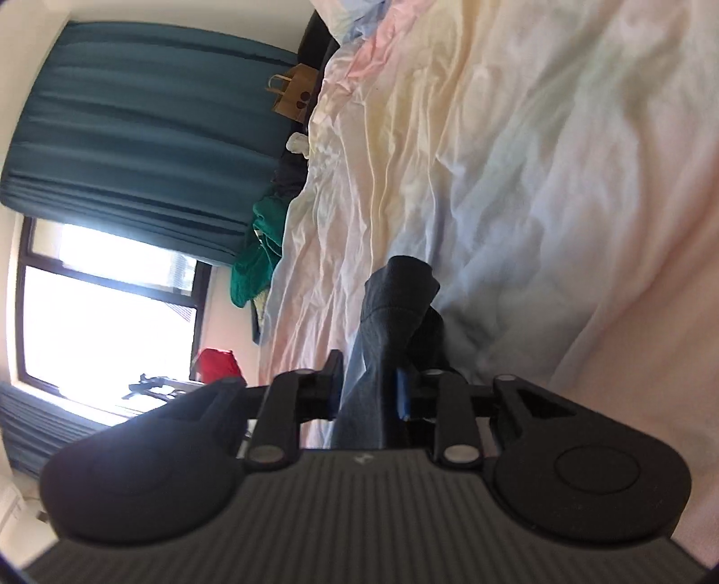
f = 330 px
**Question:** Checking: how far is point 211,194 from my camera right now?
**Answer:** 1.56 m

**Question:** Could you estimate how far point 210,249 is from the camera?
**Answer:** 1.59 m

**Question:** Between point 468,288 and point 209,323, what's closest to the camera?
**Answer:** Point 468,288

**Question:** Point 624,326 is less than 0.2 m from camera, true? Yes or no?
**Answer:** Yes

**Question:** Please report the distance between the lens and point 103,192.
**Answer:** 1.32 m

